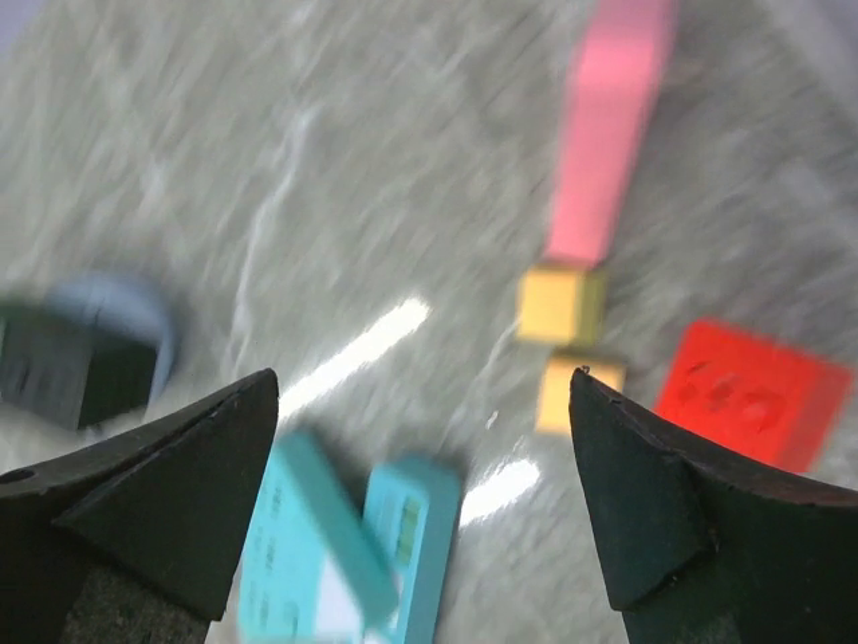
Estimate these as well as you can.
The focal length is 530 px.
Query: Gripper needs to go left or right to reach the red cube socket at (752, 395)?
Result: Right
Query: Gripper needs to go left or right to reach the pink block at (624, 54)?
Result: Right
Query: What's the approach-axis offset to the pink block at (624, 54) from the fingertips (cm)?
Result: 11.8 centimetres
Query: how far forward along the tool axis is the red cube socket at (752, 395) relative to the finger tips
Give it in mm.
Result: 46 millimetres
